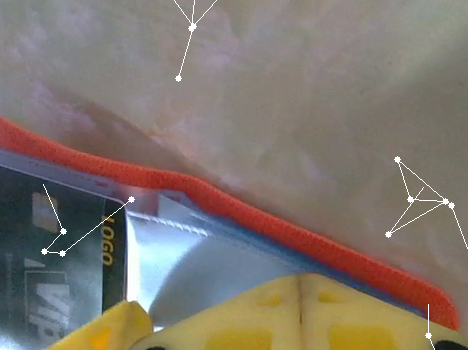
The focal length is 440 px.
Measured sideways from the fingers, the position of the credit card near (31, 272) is 3.2 in to the left.
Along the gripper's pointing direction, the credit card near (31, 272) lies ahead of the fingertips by 1.3 in.
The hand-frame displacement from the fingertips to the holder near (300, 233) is 0.0 in to the right, 0.3 in up and 0.5 in forward.
